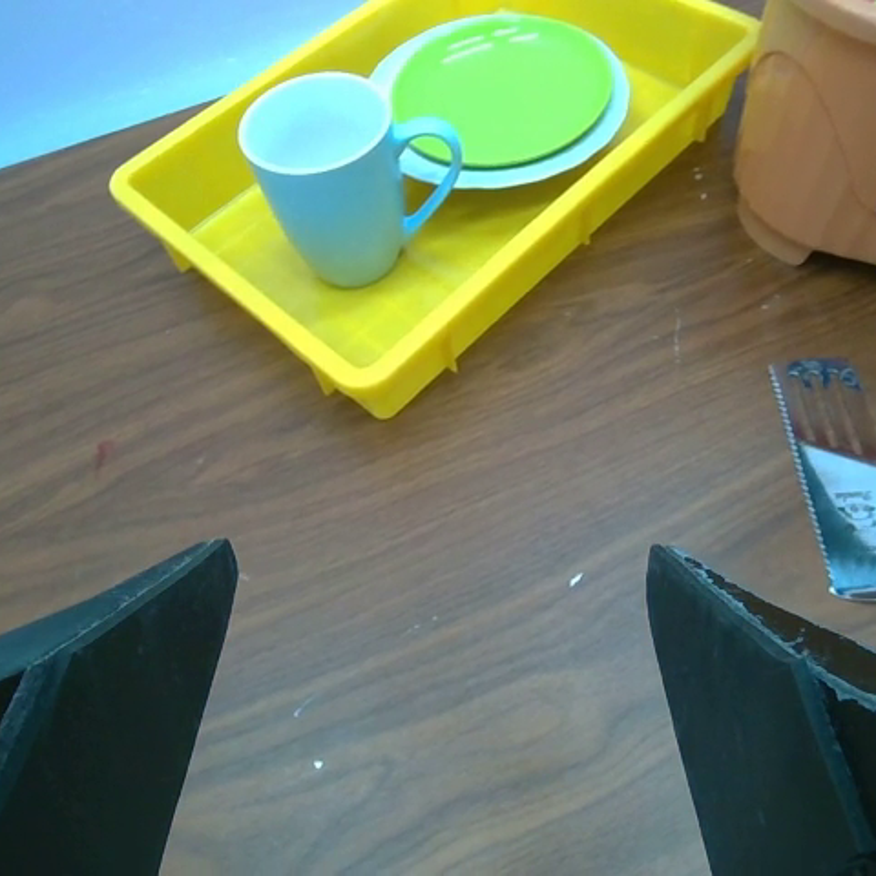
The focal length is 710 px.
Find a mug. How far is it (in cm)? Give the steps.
Location: (322, 141)
Endpoints: (255, 98), (419, 227)
Size in pixels = √((419 − 255)² + (227 − 98)²) = 209 px
Actual size ≈ 11.5 cm
Depth = focal length × actual size / size in pixels = 710 × 11.5 / 209 = 39.1 cm
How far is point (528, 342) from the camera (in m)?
0.43
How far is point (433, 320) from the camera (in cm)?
36.6
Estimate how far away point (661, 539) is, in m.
0.36
